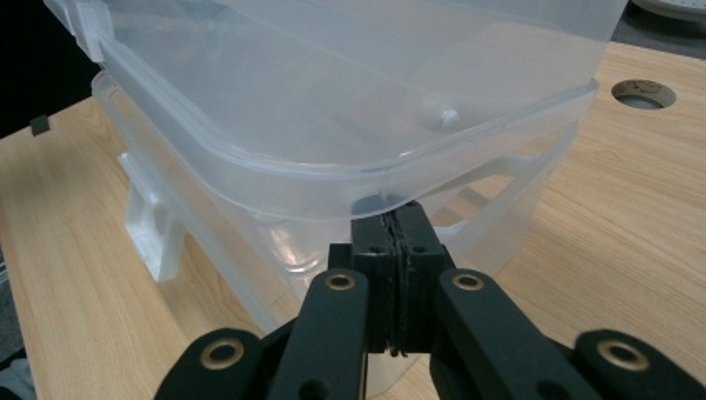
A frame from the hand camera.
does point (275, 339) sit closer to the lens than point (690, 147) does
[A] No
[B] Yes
[B] Yes
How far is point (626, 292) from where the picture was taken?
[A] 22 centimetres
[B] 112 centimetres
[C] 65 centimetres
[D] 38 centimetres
[A] 22 centimetres
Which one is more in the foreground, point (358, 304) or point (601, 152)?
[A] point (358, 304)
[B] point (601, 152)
[A] point (358, 304)
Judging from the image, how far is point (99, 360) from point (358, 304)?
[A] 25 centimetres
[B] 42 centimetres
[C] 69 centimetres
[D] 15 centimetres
[A] 25 centimetres
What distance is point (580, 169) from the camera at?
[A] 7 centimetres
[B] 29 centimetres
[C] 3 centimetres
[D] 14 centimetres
[B] 29 centimetres
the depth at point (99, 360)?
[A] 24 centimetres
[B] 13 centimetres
[A] 24 centimetres
